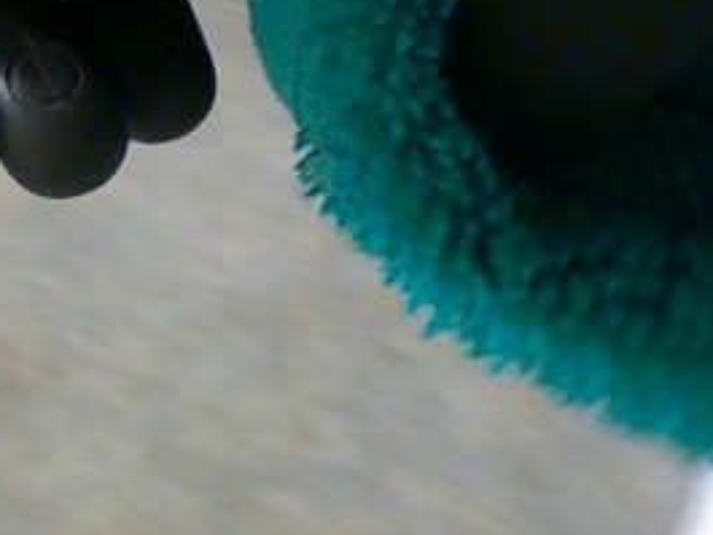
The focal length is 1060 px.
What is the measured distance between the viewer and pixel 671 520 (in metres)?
0.653

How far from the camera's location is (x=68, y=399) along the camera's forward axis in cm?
58.0

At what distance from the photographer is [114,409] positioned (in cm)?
58.5

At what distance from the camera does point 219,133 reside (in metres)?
0.594

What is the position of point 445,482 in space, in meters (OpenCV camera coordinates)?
(0.048, 0.122, 0.625)

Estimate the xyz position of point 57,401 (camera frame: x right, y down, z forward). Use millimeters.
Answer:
(-167, 76, 578)

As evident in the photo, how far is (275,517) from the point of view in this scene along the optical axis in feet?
1.985

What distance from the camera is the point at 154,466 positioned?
0.590 meters

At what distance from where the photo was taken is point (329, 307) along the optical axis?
1.998 ft

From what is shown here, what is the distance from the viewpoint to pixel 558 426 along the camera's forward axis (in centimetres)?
63.8

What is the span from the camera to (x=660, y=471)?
2.136 ft

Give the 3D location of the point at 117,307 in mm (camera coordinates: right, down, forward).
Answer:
(-135, 23, 584)
